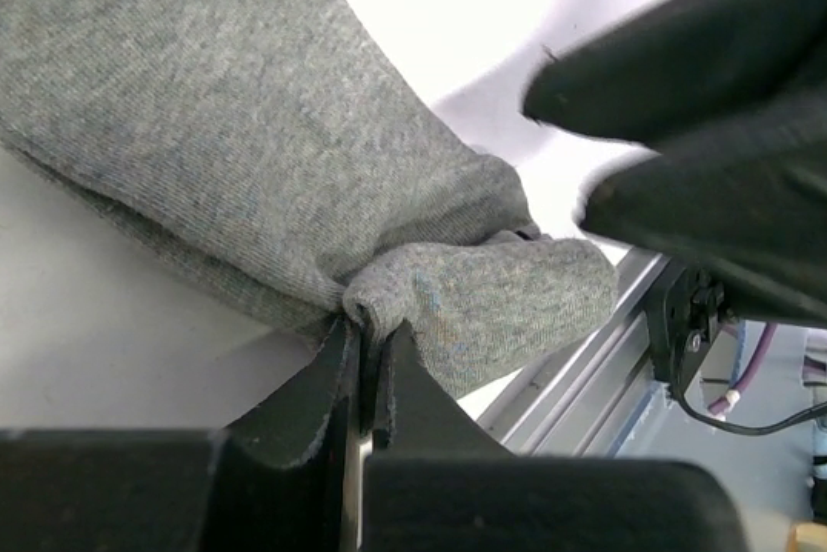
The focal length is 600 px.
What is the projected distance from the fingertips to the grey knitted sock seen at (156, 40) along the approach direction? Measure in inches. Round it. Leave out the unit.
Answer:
1
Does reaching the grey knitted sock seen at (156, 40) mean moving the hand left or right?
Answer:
left
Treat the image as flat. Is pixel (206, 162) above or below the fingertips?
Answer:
above
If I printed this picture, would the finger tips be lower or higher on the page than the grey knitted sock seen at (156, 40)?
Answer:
lower
